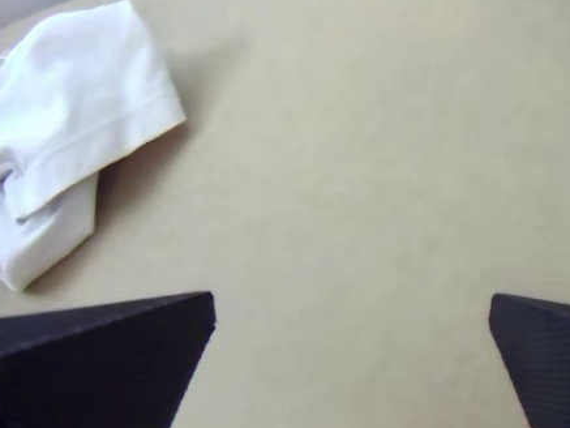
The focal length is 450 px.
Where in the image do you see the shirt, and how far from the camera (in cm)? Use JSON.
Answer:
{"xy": [76, 102], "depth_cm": 27.6}

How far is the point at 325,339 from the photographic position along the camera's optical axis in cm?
20.0

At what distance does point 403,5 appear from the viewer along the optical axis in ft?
0.959

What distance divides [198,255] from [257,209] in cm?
4.2

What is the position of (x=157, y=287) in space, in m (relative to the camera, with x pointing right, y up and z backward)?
(-0.074, -0.042, -0.247)

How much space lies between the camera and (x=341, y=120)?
0.258 metres

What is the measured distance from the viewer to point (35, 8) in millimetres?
771

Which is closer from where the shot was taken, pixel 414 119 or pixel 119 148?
pixel 414 119

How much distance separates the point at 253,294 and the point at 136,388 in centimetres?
15.2

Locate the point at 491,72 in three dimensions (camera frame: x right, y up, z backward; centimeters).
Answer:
(12.1, 8.5, -23.7)

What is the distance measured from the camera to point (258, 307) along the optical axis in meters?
0.220

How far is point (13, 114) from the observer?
0.913 feet

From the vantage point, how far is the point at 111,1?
0.479m

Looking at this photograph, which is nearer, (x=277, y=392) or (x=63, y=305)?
(x=277, y=392)

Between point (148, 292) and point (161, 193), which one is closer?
point (148, 292)

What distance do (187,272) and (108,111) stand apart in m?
0.124

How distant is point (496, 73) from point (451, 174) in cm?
7.8

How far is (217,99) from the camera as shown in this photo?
1.010 feet
